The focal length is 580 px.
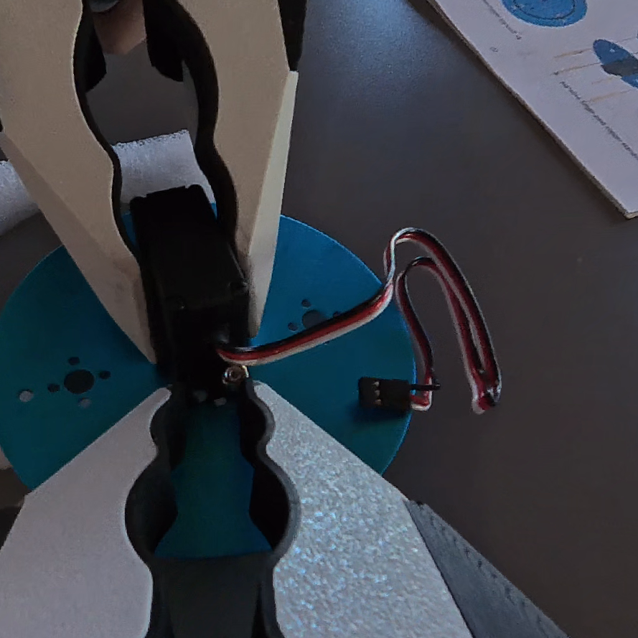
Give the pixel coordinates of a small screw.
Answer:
(234, 372)

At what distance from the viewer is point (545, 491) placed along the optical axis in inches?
6.85

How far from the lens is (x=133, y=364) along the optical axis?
6.13 inches

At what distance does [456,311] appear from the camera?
0.588 feet

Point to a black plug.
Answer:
[379, 392]

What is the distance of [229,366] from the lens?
0.475 feet

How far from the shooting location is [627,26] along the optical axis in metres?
0.33

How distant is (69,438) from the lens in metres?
0.14

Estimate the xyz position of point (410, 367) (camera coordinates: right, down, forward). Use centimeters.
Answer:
(2.4, 1.6, 16.9)

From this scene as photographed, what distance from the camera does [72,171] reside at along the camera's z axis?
135 mm

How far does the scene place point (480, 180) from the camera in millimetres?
254

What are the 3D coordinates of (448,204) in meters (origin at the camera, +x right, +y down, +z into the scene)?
(0.044, -0.038, 0.243)

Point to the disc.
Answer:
[54, 349]
